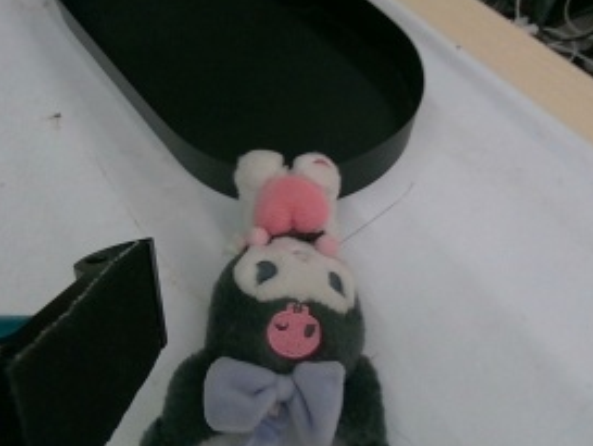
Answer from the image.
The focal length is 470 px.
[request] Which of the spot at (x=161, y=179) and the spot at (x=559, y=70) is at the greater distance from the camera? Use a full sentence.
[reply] Measured from the camera, the farther of the spot at (x=161, y=179) and the spot at (x=559, y=70) is the spot at (x=559, y=70).
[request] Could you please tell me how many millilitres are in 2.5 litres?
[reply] 2,500 millilitres
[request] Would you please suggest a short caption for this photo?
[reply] Plush toy beside a black tray
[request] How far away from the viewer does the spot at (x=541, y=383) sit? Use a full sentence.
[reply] Measured from the camera, the spot at (x=541, y=383) is 20 cm away.
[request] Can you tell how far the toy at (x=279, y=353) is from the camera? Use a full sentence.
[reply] The camera is separated from the toy at (x=279, y=353) by 16 cm.
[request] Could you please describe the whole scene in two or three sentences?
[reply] A dark grey and white plush character with a pink heart and a lilac bow lies upside down in the view on a white surface. Its feet are next to a black tray with rounded ends. A dark gripper part shows at the lower left, and some cables are visible in the top right corner.
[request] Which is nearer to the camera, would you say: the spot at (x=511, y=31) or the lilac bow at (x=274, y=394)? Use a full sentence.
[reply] Depth-wise, of the spot at (x=511, y=31) and the lilac bow at (x=274, y=394), the nearer is the lilac bow at (x=274, y=394).
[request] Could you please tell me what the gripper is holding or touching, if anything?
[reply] The gripper doesn't appear to be holding or touching anything in this view.
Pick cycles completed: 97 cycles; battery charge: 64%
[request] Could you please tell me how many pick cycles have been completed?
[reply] 97 cycles
